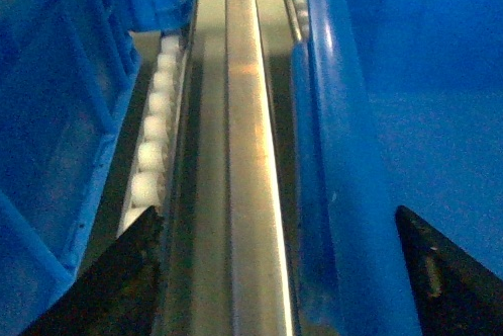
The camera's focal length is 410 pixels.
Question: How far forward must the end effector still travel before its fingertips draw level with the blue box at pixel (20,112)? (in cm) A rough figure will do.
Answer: About 13 centimeters.

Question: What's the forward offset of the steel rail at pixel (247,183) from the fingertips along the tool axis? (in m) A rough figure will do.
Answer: About 0.17 meters.

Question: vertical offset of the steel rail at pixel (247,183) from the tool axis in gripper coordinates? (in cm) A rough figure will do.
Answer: 12 centimeters down.

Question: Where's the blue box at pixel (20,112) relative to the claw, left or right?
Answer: Left.

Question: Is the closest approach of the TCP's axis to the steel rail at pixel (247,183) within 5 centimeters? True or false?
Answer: False.

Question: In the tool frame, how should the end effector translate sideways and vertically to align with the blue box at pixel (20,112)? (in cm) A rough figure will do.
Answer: 13 centimeters left and 4 centimeters down.

